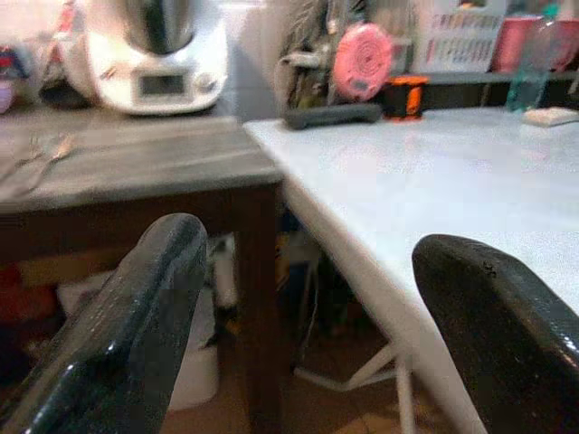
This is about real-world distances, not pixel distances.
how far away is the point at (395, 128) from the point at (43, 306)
Around 39.8 in, point to point.
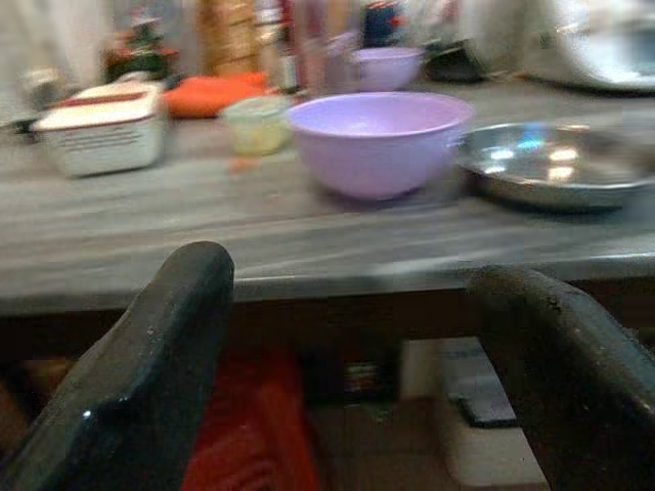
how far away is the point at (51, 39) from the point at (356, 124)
Around 29.0 in, point to point.
